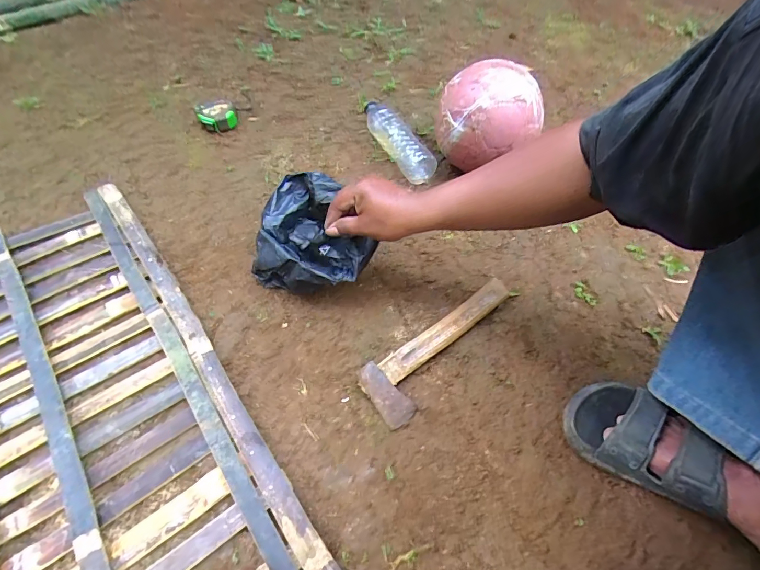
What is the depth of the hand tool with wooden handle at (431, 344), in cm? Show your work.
Opposite edges: (365, 395), (509, 294)
Physical span ~ 25.2 cm
Span in the image = sqrt((509 - 365)**2 + (395 - 294)**2) = 176 px
Focal length ~ 390 px
Depth = focal length * physical span / span in the image = 390 * 25.2 / 176 = 55.8 cm
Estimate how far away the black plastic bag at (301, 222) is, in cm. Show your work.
Opposite edges: (255, 242), (378, 242)
Physical span ~ 19.2 cm
Span in the image = 378 - 255 = 123 px
Depth = focal length * physical span / span in the image = 390 * 19.2 / 123 = 60.9 cm
